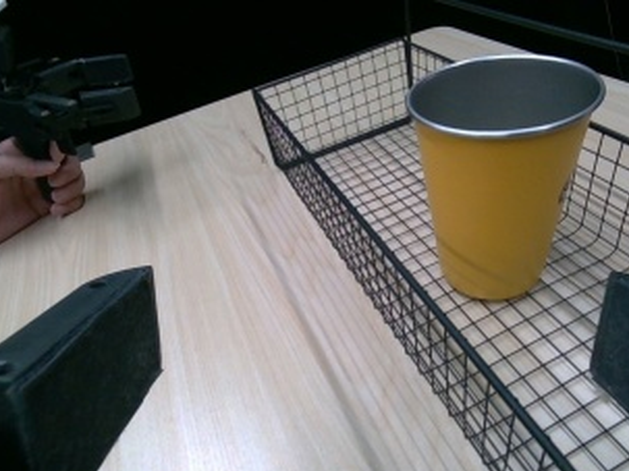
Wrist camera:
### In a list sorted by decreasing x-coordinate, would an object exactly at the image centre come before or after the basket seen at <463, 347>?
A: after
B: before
A

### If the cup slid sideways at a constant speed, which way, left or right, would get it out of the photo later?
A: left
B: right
A

